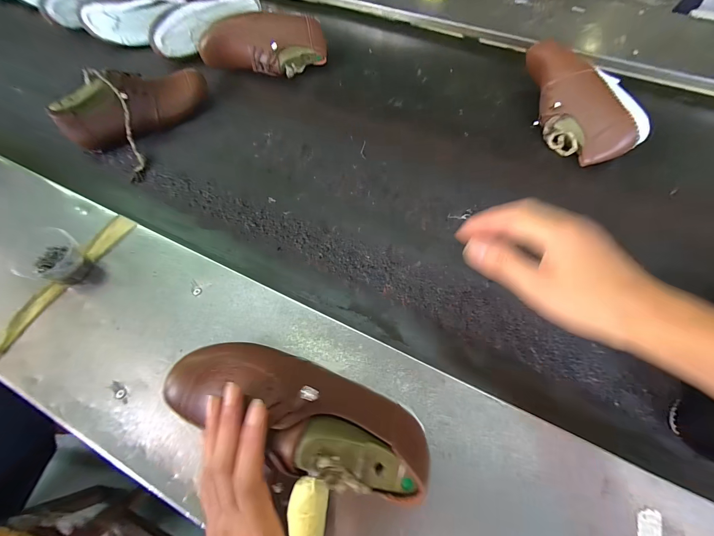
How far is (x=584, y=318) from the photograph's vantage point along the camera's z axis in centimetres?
23.7

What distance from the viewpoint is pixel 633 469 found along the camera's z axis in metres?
0.29

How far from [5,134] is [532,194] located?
3.095ft

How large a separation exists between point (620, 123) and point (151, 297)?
719 mm

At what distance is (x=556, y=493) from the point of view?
0.28 metres

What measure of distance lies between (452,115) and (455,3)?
34.8 centimetres

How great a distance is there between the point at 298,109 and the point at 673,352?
24.31 inches

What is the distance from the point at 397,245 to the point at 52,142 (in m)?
0.68

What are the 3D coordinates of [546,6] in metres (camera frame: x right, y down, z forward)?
(0.410, -0.566, 0.657)

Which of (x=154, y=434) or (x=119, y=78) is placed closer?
(x=154, y=434)

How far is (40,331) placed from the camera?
1.206 ft

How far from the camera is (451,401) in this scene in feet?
1.06

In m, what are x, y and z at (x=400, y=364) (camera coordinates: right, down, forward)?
(0.049, 0.107, 0.339)

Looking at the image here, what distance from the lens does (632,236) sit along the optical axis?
0.43 m

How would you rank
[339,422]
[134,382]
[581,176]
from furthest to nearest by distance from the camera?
[581,176]
[134,382]
[339,422]

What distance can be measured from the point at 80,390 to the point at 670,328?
53.4cm

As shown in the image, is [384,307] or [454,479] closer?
[454,479]

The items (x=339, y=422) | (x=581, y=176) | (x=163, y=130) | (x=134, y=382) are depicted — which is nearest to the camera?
(x=339, y=422)

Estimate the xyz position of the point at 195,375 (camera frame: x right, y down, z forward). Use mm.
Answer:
(-151, 100, 283)

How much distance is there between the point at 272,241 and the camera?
18.08 inches

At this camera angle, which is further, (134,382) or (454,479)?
(134,382)

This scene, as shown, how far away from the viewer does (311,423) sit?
0.775ft

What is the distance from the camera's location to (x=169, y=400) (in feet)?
0.94
